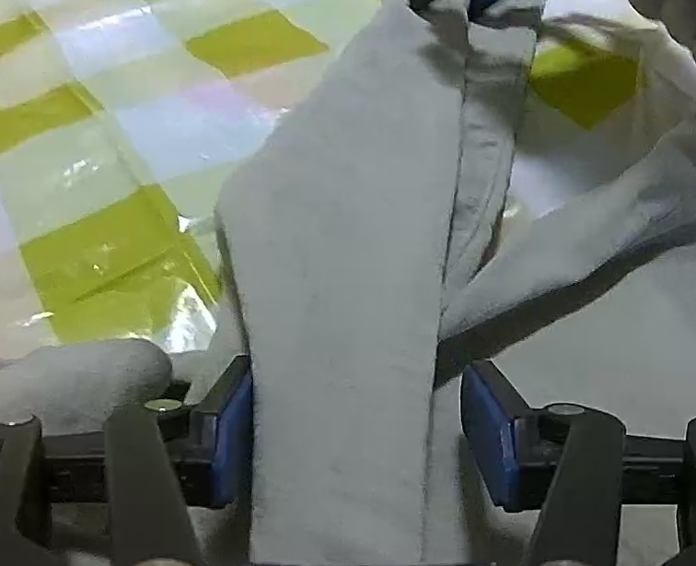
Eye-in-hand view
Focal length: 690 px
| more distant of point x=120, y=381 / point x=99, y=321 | point x=99, y=321 |
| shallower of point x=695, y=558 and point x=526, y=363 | point x=695, y=558 |
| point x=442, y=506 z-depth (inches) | 6.0 |
